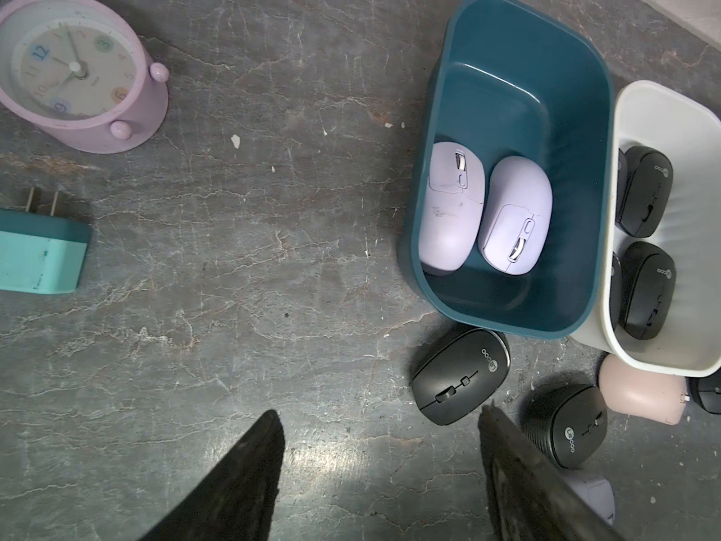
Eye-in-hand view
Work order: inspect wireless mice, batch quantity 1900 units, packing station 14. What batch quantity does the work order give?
The batch quantity is 1900 units.
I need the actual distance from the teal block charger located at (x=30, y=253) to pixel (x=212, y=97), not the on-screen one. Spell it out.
One hundred fifty-one millimetres
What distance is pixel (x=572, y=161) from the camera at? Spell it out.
Two hundred sixty-eight millimetres
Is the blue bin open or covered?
The blue bin is open at the top.
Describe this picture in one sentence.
A gripper's two dark fingers reach over a grey stone-patterned surface holding several computer mice, some of them in a blue bin and a white bin, with a round clock and a teal plug-in charger off to the left.
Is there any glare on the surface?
Yes, a bright patch of light reflects off the surface near the bottom, between the gripper fingers.
